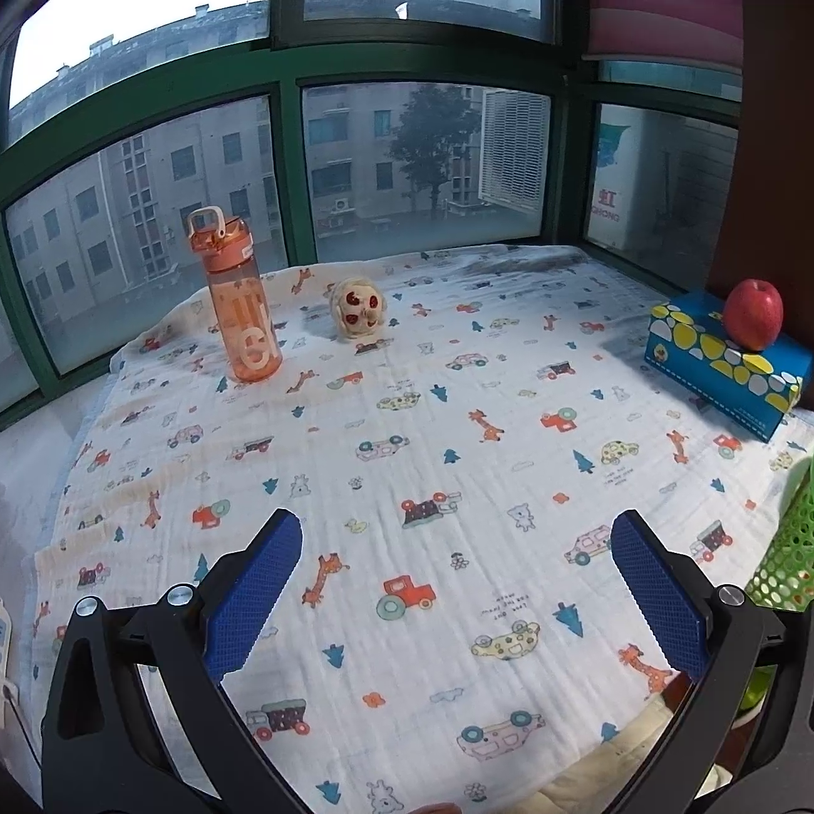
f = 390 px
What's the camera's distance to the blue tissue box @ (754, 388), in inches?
13.8 inches.
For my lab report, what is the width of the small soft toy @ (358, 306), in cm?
7.8 centimetres.
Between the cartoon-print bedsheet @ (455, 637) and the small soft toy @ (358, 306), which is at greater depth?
The small soft toy.
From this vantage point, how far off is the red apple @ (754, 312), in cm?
33.6 centimetres.
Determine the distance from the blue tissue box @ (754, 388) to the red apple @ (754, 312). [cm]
8.9 centimetres.
